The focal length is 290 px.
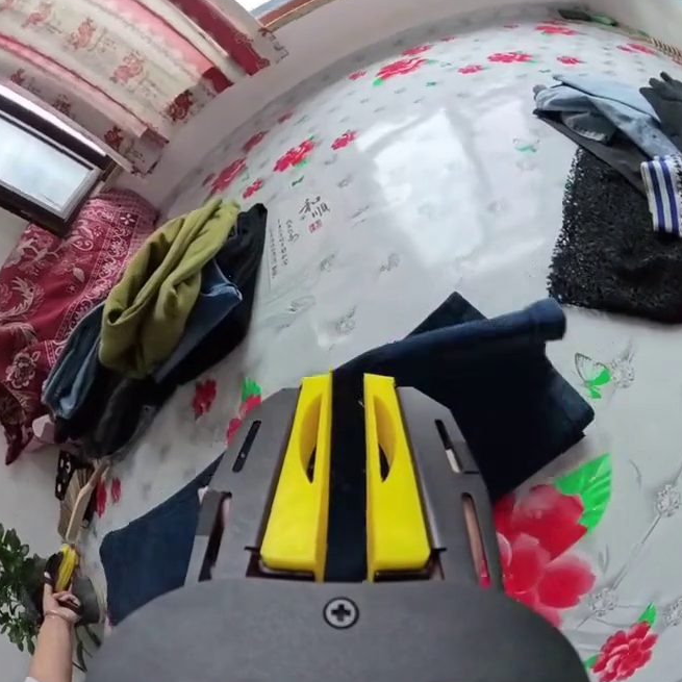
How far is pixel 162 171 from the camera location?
122.3 centimetres

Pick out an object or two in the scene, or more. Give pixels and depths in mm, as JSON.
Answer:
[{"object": "cover", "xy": [454, 169], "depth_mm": 449}]

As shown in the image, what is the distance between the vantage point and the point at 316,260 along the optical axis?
1.696ft

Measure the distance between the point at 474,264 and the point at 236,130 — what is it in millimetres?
1440

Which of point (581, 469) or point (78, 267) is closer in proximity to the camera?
point (581, 469)

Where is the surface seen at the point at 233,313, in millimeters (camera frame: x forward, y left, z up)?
(489, 186, 50)

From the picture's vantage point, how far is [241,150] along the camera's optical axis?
42.94 inches

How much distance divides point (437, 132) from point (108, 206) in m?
1.497

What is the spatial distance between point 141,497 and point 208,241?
0.589m

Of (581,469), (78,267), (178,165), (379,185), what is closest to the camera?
(581,469)

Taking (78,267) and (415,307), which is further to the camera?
(78,267)

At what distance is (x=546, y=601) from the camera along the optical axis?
0.538 ft

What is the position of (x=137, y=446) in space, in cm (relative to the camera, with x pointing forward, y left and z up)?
(59.9, 51.9, -25.1)

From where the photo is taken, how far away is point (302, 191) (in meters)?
0.661

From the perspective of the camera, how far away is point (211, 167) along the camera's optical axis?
1.207m

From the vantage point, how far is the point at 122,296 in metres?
0.372

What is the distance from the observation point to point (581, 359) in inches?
9.80

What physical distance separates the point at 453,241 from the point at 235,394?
42.3 cm
